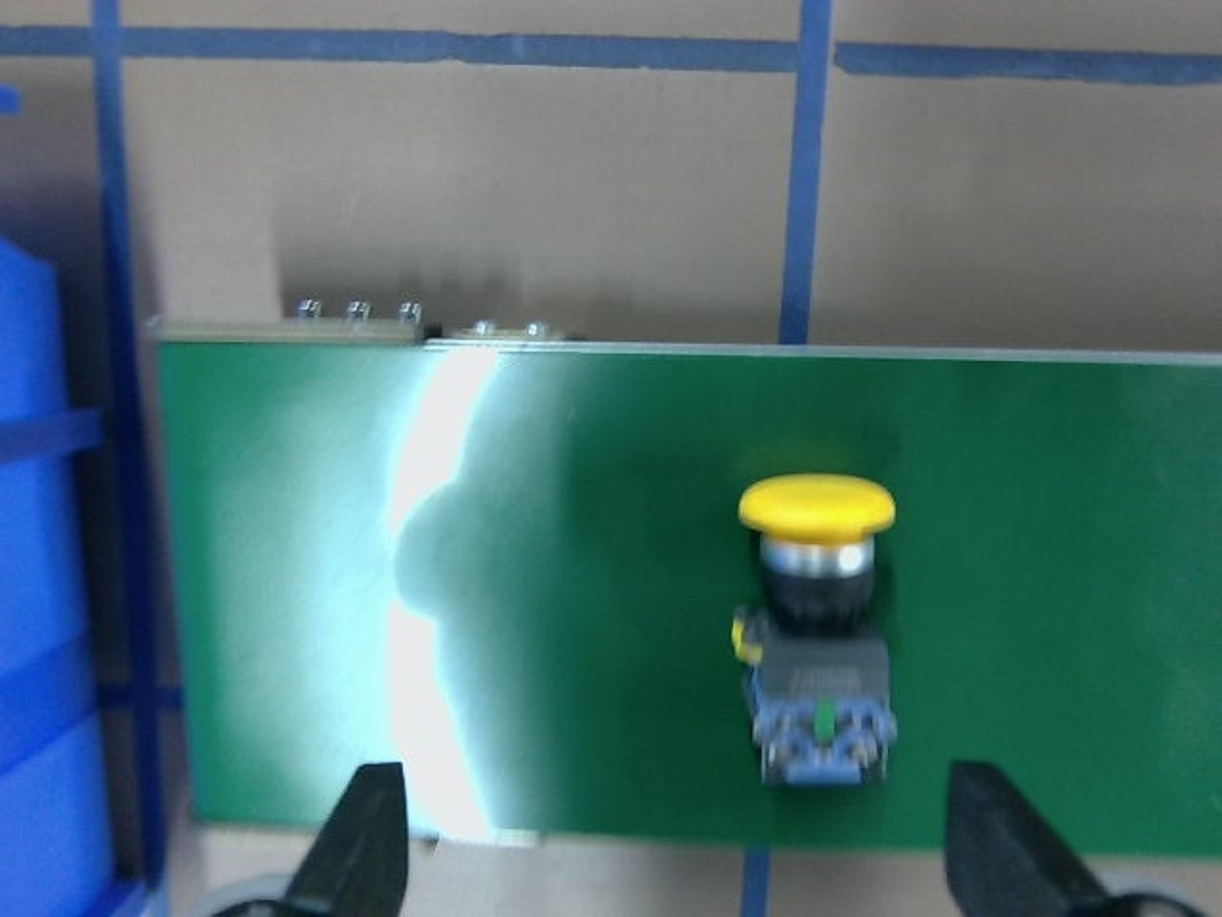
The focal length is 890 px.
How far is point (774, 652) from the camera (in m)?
0.24
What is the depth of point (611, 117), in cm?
29.8
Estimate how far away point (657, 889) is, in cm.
34.5
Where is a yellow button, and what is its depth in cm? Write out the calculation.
Position in the image: (791, 507)
Edge pixels: (739, 509), (894, 509)
Size in the image = 894 - 739 = 155 px
Physical size: about 4.2 cm
Distance from the camera = focal length * physical size / size in the image = 890 * 4.2 / 155 = 24.1 cm
